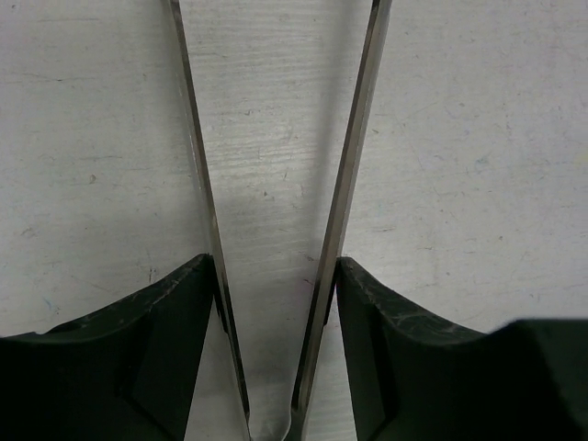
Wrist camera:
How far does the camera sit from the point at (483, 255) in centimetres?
17.5 centimeters
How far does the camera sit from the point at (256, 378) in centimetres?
15.9 centimeters
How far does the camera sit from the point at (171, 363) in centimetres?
9.8 centimeters
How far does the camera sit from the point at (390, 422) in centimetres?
7.4 centimeters
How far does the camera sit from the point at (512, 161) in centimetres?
17.5 centimeters
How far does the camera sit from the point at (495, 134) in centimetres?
17.2 centimeters
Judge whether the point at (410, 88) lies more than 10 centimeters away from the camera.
yes
